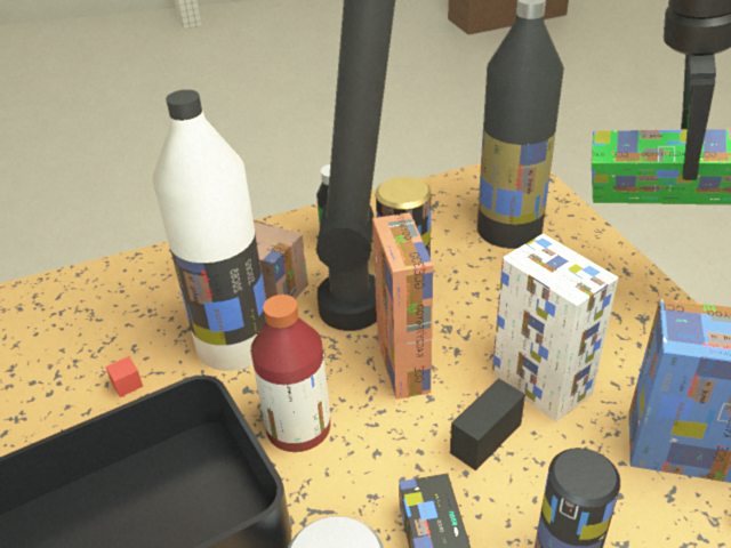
estimated depth of the bottle seen at (210, 235):
0.73m.
pixel (601, 209) depth value:
2.17m.
dist the bottle seen at (210, 235) to pixel (601, 209):
1.66m.
camera-to-box seen at (403, 304) distance:
0.72m.
distance camera to pixel (577, 174):
2.32m.
pixel (592, 359) distance to camera:
0.75m.
estimated depth of pixel (168, 510):
0.71m.
spatial distance the box seen at (403, 304) to pixel (460, 341):
0.17m.
